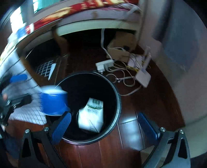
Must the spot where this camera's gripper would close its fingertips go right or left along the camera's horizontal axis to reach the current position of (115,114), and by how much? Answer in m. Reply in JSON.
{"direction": "right", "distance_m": 0.029}

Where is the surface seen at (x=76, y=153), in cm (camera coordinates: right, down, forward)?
(-15.7, 35.4, 31.1)

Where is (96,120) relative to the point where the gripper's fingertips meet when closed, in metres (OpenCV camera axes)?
(-0.033, 0.088, 0.170)

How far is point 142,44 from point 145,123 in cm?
85.8

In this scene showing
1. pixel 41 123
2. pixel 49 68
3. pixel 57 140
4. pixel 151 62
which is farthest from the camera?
pixel 151 62

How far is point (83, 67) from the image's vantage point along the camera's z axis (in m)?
0.650

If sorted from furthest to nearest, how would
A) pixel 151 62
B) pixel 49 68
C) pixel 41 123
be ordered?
pixel 151 62
pixel 49 68
pixel 41 123

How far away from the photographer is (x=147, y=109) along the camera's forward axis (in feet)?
1.457

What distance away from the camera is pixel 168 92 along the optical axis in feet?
1.491

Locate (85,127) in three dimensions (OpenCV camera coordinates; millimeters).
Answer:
(-80, 159, 298)

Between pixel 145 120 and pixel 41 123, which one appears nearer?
pixel 145 120

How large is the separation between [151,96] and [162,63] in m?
0.292

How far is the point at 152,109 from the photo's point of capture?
443 mm

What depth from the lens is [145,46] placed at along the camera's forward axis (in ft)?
2.114

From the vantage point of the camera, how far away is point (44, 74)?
0.494 m

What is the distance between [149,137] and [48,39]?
2.835 ft

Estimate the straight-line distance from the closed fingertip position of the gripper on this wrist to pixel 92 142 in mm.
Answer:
101

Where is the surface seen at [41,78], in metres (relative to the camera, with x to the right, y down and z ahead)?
(-0.269, -0.046, 0.256)

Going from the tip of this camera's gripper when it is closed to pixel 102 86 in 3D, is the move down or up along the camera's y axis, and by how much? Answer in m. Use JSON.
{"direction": "up", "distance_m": 0.046}

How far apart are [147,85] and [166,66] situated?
0.230 metres

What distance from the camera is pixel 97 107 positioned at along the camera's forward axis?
1.042 ft

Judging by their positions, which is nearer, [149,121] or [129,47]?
[149,121]

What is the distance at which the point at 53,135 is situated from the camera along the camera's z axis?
0.057 metres

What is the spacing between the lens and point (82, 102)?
42.0cm

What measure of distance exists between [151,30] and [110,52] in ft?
1.497

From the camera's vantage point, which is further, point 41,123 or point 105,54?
point 105,54

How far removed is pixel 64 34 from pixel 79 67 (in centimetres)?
37.8
